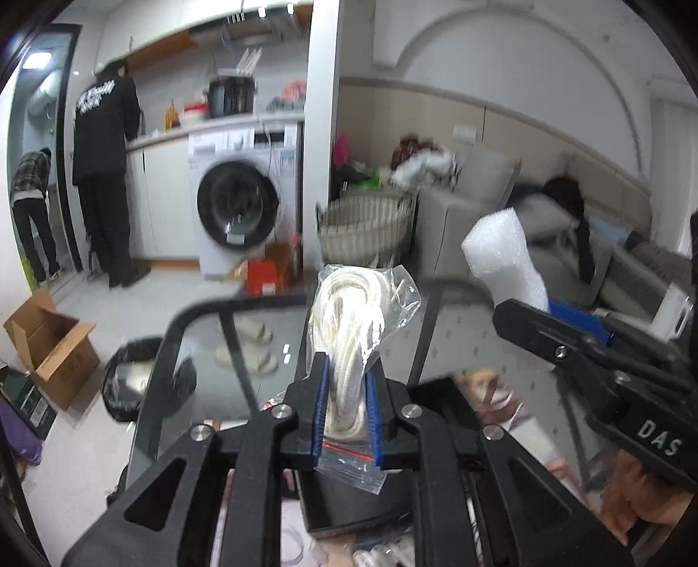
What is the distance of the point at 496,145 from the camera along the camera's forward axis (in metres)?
1.52

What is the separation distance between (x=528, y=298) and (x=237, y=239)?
4.318ft

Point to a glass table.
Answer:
(244, 345)

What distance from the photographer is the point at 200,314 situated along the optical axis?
47.1cm

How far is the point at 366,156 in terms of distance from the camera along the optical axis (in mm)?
1606

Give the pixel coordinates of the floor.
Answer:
(87, 436)

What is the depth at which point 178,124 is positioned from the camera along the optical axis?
116.6cm

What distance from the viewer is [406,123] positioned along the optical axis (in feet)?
4.91

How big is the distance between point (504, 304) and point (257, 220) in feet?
4.14

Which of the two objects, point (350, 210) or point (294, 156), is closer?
point (294, 156)

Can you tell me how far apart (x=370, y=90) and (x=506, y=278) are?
1.82m

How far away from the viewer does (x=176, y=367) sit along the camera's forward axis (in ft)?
1.16

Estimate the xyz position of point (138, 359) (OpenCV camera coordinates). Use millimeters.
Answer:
(-535, 178, 516)

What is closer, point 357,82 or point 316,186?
point 316,186

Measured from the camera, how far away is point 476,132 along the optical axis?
148.6 cm

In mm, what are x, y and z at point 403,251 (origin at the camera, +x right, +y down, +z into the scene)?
(310, -214, 1451)

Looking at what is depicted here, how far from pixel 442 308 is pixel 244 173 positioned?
103.6 centimetres

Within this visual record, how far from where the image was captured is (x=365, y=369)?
106mm

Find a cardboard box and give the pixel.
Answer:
[48,345]
